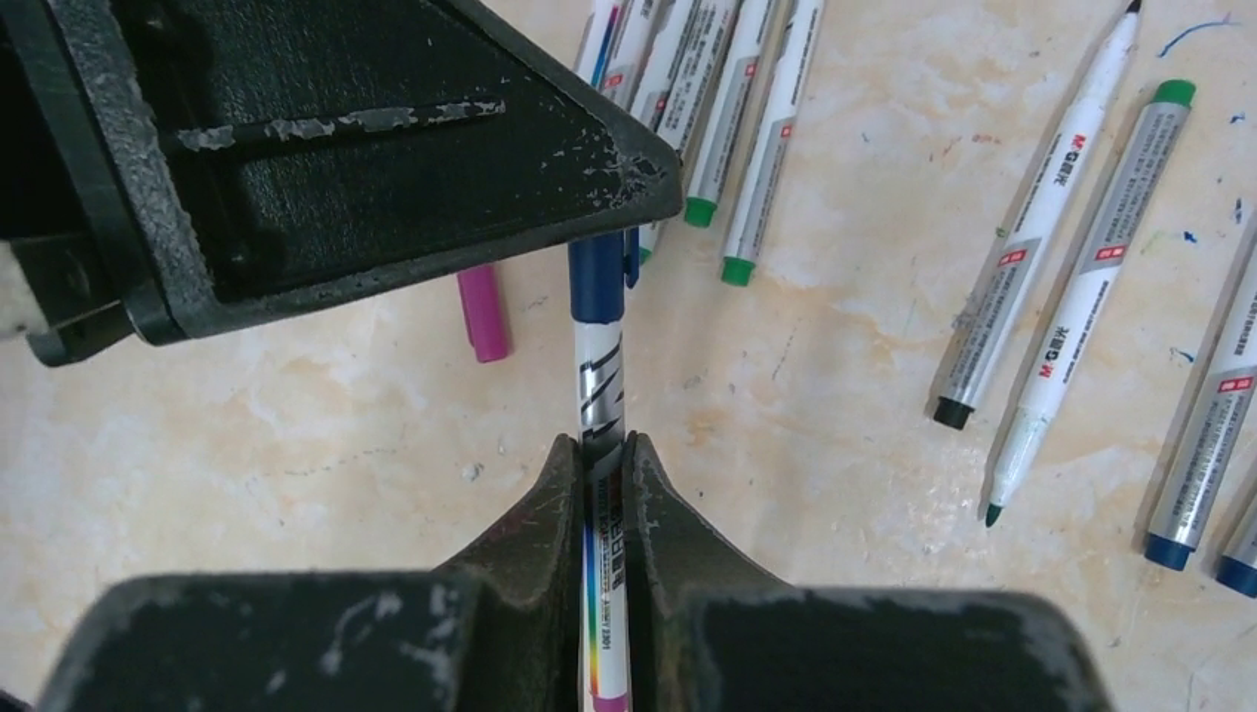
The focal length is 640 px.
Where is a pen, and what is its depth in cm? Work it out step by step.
Position in the image: (1162, 117)
Opposite edges: (987, 524), (1177, 81)
Size in the image = sqrt((1177 - 987)^2 + (524 - 81)^2) = 482 px
True size ≈ 13.5 cm
Distance = focal length * true size / size in the image = 640 * 13.5 / 482 = 17.9 cm
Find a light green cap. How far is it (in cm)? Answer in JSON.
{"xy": [735, 275], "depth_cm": 20.4}
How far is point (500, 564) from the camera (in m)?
0.08
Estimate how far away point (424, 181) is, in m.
0.10
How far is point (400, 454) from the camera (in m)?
0.24
